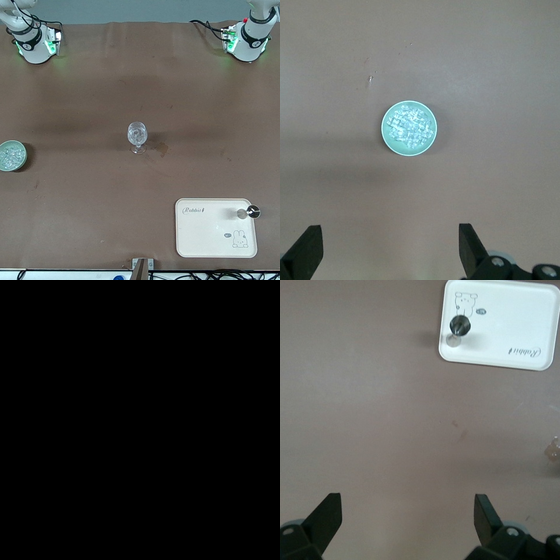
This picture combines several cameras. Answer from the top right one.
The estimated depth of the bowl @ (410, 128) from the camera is 0.600 m.
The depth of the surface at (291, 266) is 0.108 m.
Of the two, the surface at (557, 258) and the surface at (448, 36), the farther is the surface at (557, 258).
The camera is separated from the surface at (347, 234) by 0.661 m.
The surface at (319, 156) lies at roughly 0.624 m from the camera.
